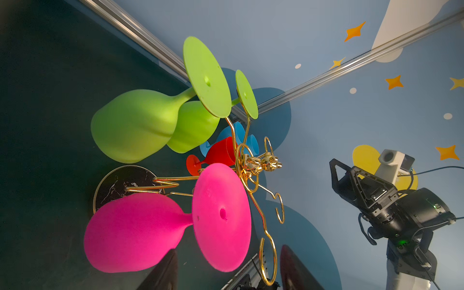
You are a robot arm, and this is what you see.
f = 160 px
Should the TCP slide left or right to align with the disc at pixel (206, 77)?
left
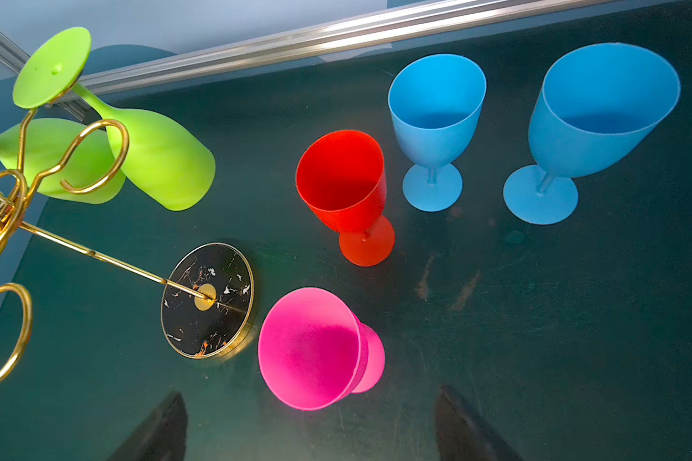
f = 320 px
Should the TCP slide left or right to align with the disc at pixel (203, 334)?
left
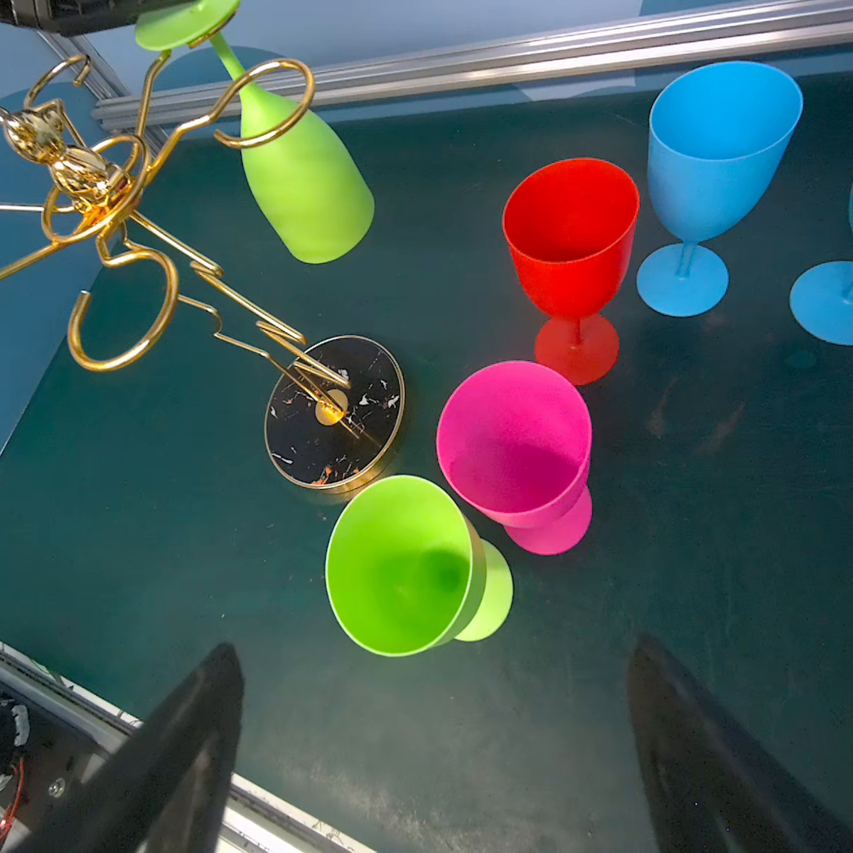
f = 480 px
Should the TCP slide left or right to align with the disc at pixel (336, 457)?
left
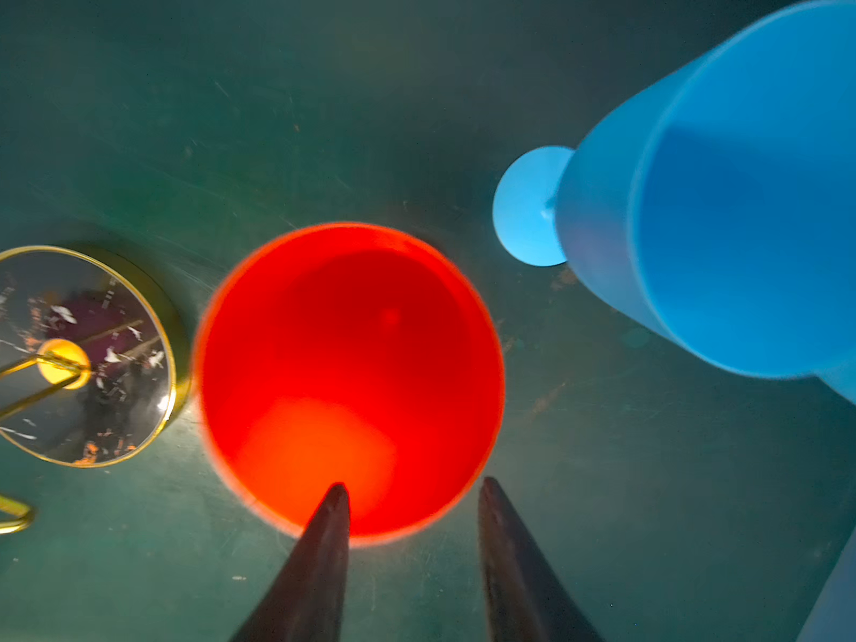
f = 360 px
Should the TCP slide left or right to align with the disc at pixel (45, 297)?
left
